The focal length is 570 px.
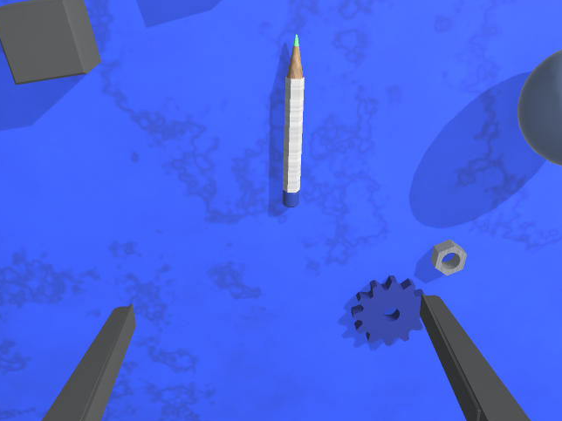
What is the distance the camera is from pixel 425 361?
41.7 cm

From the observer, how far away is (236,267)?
372mm

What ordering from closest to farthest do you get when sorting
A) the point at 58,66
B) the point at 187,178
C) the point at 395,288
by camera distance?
the point at 58,66
the point at 187,178
the point at 395,288

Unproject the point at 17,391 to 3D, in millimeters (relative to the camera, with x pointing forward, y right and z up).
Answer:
(400, -184, -127)

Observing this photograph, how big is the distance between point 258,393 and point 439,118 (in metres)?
0.233

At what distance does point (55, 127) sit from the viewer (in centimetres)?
32.5

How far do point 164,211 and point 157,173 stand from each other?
0.083 ft

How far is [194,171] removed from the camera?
0.342 m

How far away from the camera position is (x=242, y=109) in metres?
0.329

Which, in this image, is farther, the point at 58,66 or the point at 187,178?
the point at 187,178

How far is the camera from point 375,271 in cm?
38.1

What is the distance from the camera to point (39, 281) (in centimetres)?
36.6

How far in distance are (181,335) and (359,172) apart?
164 mm

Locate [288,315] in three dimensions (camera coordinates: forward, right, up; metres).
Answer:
(0.390, 0.005, -0.072)

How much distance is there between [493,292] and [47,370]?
1.029 ft

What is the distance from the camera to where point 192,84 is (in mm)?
321

